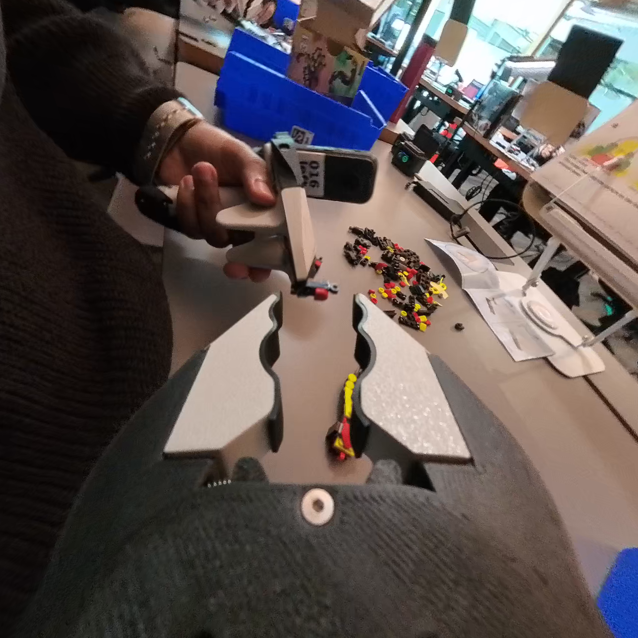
<question>is pixel [407, 161] nearer to camera compared to pixel [119, 88]</question>
<answer>Nope</answer>
<question>What's the depth of pixel [517, 450] in this frame (millimetres)? Digits only.</question>
<answer>64</answer>
<question>Find the depth of pixel [56, 421]. Measure in millimetres. Digits only.</question>
<answer>130</answer>
<question>Estimate the camera's range to pixel [34, 479]. Measure in millimetres. Digits only.</question>
<answer>119</answer>
<question>What's the camera depth reading for pixel [435, 415] (millimetres)? Digits only.</question>
<answer>71</answer>
<question>Distance of pixel [57, 117] from camera < 100 millimeters?</question>
<answer>Nope</answer>
